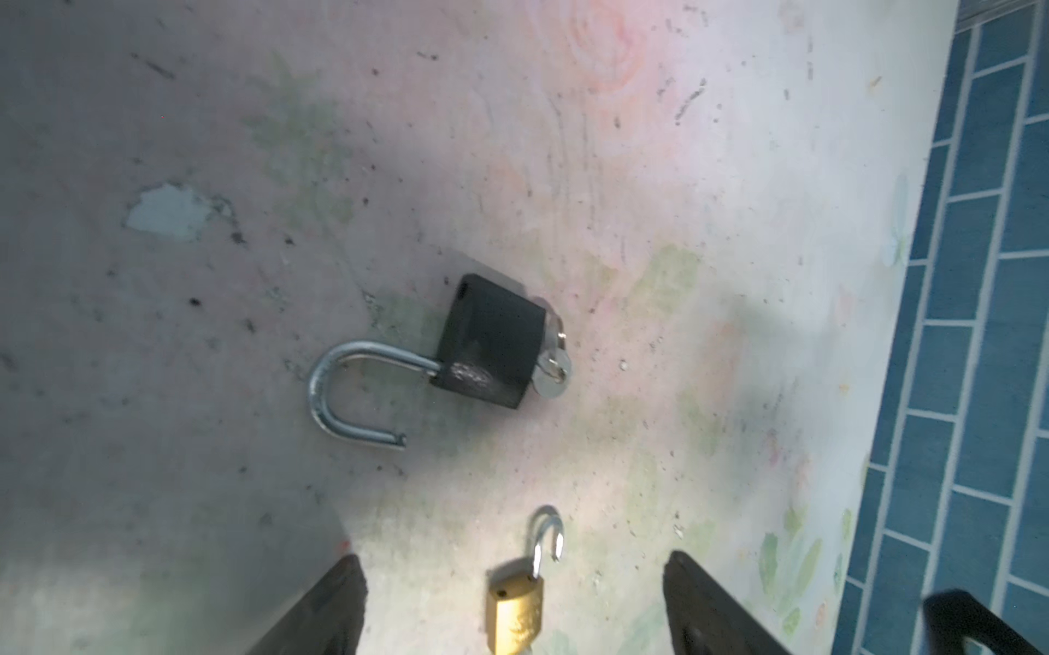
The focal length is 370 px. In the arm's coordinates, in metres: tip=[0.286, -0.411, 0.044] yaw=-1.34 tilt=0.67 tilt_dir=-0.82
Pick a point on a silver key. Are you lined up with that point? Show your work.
Silver key: at (551, 369)
Going straight down, the gripper lands at: (452, 513)
Error right in the picture: about 0.039 m
Error up in the picture: about 0.040 m
Picture right, in the arm's axes = (cos(yaw), sin(yaw)) = (cos(-1.34), sin(-1.34)) = (0.229, -0.973)
Picture up, in the arm's axes = (-sin(yaw), cos(yaw)) = (0.973, 0.229)
Move = error right * picture right + error up * picture up = 0.039 * (0.229, -0.973) + 0.040 * (0.973, 0.229) = (0.048, -0.029) m
New position = tip + move = (0.286, -0.411) + (0.048, -0.029) = (0.334, -0.440) m
Distance to move = sqrt(0.048^2 + (-0.029)^2) = 0.056 m
Lined up (within 0.02 m)? 0.056 >= 0.02, so no
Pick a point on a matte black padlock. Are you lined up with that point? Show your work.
Matte black padlock: at (488, 339)
Going straight down, the gripper lands at: (452, 513)
Error right in the picture: about 0.007 m
Error up in the picture: about 0.053 m
Picture right, in the arm's axes = (cos(yaw), sin(yaw)) = (cos(-1.34), sin(-1.34)) = (0.229, -0.973)
Picture up, in the arm's axes = (-sin(yaw), cos(yaw)) = (0.973, 0.229)
Move = error right * picture right + error up * picture up = 0.007 * (0.229, -0.973) + 0.053 * (0.973, 0.229) = (0.053, 0.005) m
New position = tip + move = (0.286, -0.411) + (0.053, 0.005) = (0.339, -0.406) m
Distance to move = sqrt(0.053^2 + 0.005^2) = 0.053 m
Lined up (within 0.02 m)? 0.053 >= 0.02, so no
